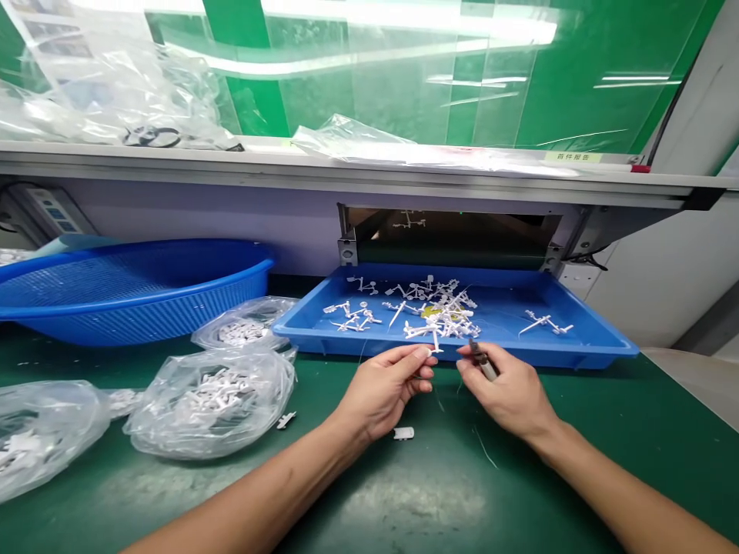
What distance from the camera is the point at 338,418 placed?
0.242 metres

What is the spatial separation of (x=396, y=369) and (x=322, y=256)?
0.496 metres

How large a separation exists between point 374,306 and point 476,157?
1.467 ft

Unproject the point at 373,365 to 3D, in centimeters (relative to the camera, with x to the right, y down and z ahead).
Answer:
(0.6, 13.8, 29.4)

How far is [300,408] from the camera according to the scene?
1.165ft

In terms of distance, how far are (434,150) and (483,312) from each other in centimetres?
46.2

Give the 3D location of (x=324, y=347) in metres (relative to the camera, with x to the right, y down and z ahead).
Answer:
(-0.068, 0.149, 0.418)

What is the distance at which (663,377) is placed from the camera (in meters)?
0.303

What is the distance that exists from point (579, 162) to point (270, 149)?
1.928ft

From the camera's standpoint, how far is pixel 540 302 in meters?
0.556

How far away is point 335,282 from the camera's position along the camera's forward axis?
61.9 cm

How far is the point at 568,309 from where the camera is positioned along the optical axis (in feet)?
1.540

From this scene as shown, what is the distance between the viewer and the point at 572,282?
0.534 metres

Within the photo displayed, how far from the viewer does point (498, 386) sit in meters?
0.234

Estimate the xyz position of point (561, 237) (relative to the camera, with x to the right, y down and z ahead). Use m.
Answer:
(0.494, -0.135, 0.544)

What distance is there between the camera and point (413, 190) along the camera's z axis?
42.2 cm
